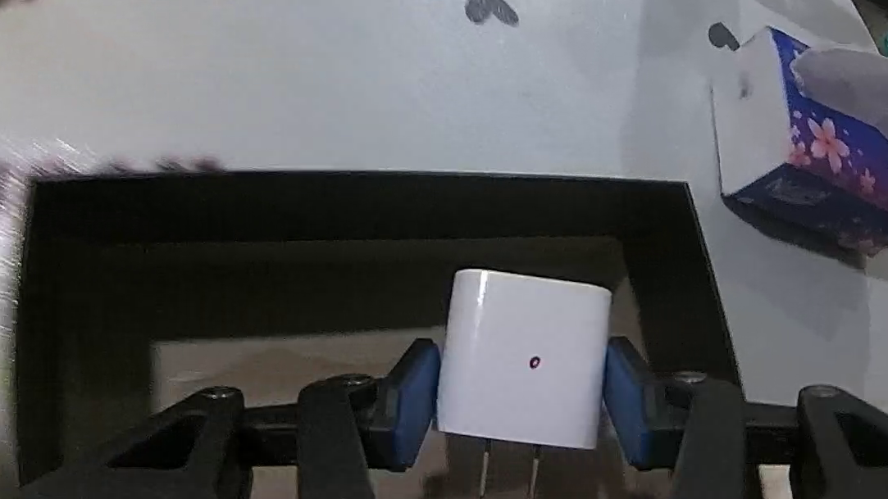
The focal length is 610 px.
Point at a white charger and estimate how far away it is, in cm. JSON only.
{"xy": [525, 342], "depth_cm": 13.8}
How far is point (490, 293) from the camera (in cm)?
14.1
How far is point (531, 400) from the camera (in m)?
0.134
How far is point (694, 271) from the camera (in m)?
0.194
